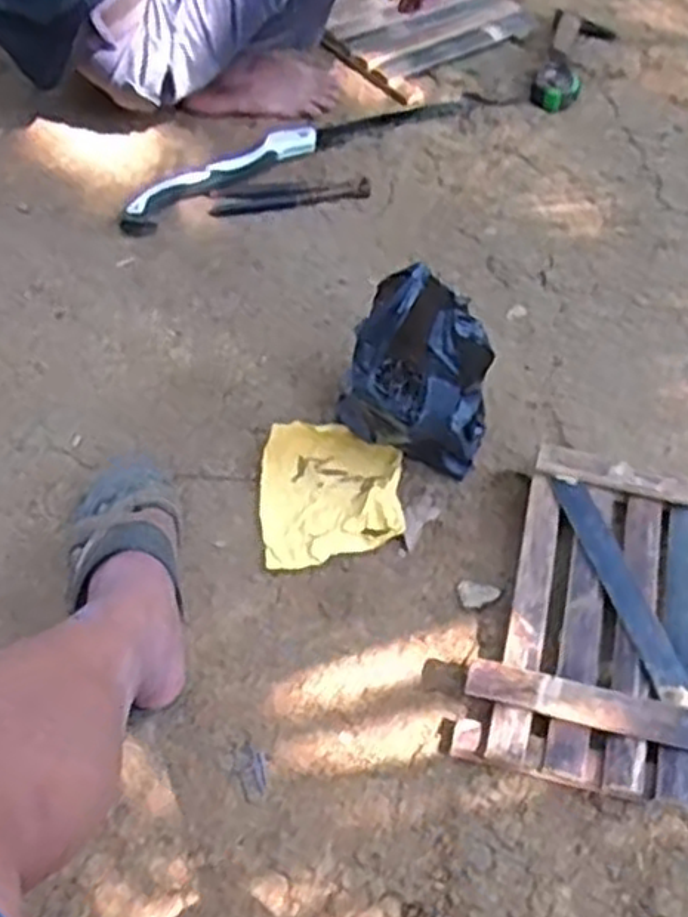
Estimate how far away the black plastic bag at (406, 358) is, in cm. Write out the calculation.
Opposite edges: (434, 274), (362, 439)
True size ≈ 18.6 cm
Apparent size = sqrt((434 - 362)^2 + (439 - 274)^2) = 180 px
Focal length ≈ 940 px
Distance = focal length * true size / apparent size = 940 * 18.6 / 180 = 97.1 cm
